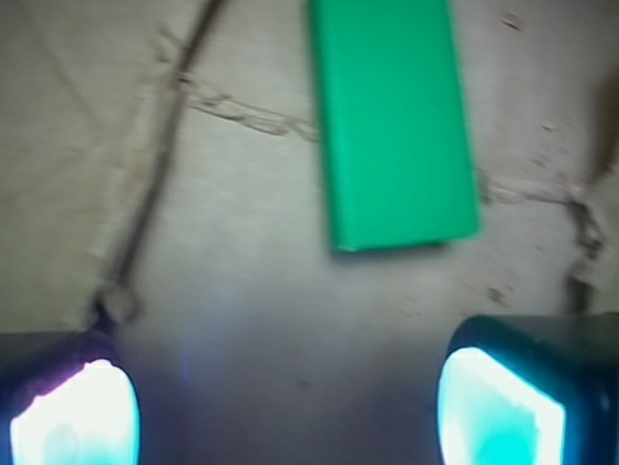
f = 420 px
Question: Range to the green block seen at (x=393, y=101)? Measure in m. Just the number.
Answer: 0.083

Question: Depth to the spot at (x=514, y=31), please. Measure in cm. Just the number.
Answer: 10.4

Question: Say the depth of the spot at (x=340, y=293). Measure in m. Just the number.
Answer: 0.095

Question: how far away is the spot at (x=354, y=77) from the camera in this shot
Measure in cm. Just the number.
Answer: 8.2

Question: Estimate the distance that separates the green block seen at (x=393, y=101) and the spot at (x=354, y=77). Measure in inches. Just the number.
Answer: 0.4

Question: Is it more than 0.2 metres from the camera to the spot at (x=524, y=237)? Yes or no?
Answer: no

